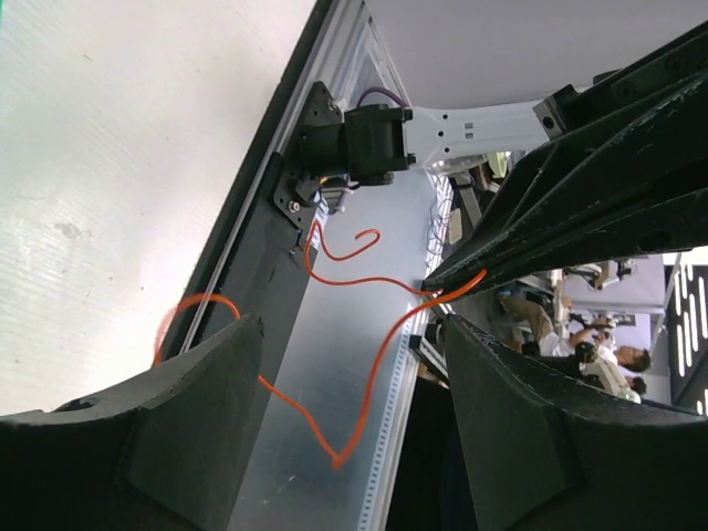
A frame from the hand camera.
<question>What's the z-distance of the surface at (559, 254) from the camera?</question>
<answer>about 16.4 centimetres</answer>
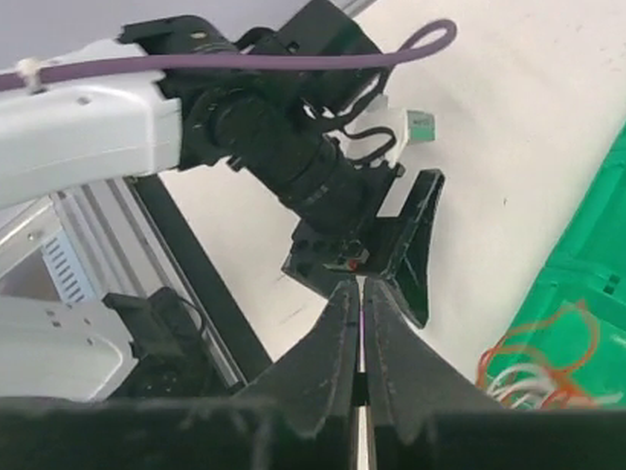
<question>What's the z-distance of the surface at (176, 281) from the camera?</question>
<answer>about 64.9 centimetres</answer>
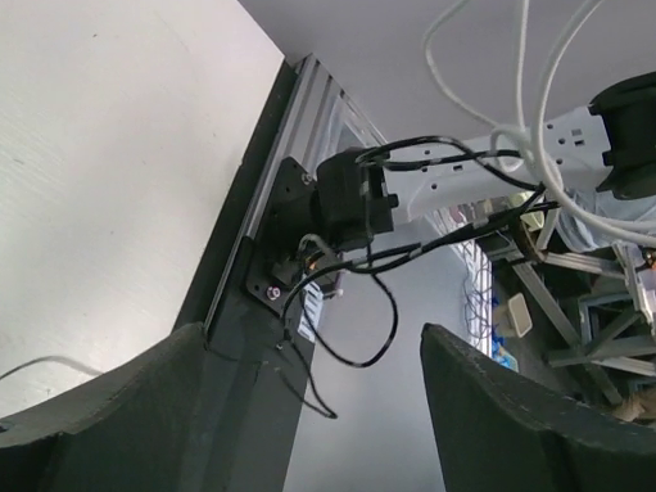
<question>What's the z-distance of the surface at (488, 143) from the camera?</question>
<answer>about 48.8 centimetres</answer>
